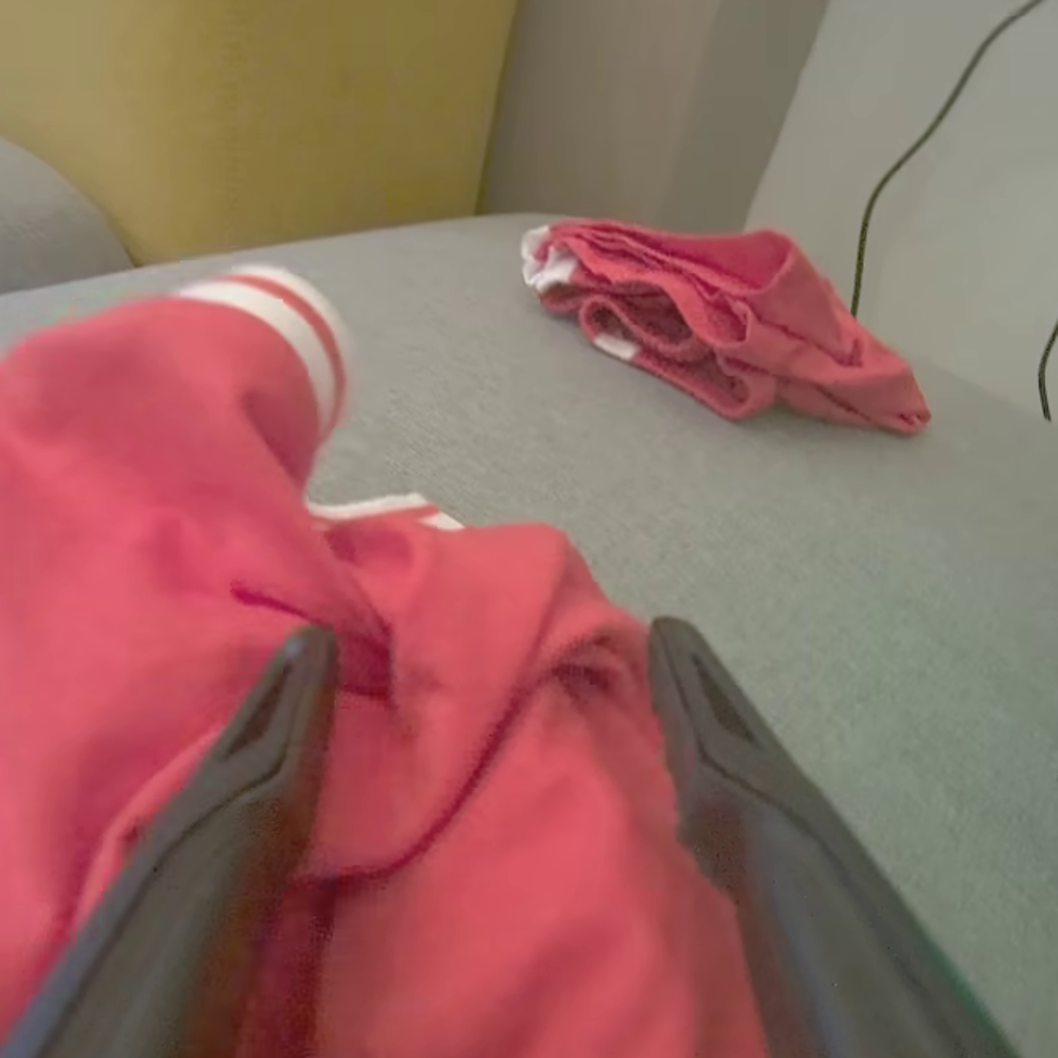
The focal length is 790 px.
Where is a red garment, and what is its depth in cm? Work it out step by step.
Pixel: (714, 307)
Endpoints: (718, 411), (733, 234)
Size in pixels = sqrt((733 - 718)**2 + (411 - 234)**2) = 178 px
True size ~ 7.1 cm
Distance from the camera = focal length * true size / size in pixels = 790 * 7.1 / 178 = 31.5 cm
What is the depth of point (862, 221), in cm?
69.6
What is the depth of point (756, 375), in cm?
32.6
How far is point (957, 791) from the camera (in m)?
0.223
